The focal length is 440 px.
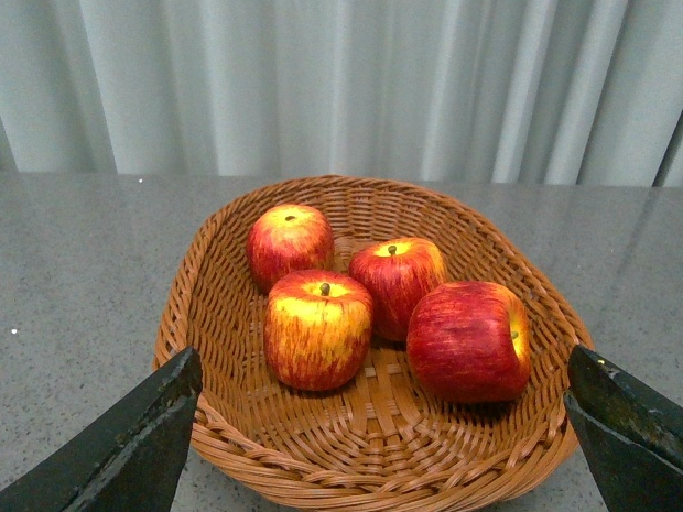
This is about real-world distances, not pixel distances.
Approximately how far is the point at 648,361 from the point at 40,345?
458 mm

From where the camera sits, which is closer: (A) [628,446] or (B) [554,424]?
(A) [628,446]

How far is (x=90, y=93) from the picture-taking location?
2.046ft

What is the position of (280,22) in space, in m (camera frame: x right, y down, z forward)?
(-0.082, -0.312, 0.585)

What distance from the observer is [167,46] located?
601 mm

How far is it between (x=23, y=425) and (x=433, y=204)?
13.97 inches

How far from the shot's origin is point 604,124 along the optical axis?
0.64 metres

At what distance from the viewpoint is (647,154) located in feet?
2.11

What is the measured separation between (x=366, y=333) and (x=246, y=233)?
6.98 inches

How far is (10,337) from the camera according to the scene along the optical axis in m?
0.33

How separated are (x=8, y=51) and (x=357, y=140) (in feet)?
1.57

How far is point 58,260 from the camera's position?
433 millimetres

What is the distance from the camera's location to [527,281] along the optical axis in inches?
11.79

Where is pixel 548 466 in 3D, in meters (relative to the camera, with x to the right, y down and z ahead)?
(0.082, 0.083, 0.172)

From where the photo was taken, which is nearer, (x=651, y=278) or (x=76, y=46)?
(x=651, y=278)

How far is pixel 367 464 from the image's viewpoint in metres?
0.23

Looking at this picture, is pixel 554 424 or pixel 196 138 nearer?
pixel 554 424

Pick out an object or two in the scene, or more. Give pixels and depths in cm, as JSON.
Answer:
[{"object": "wicker basket", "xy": [212, 264], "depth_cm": 32.8}]
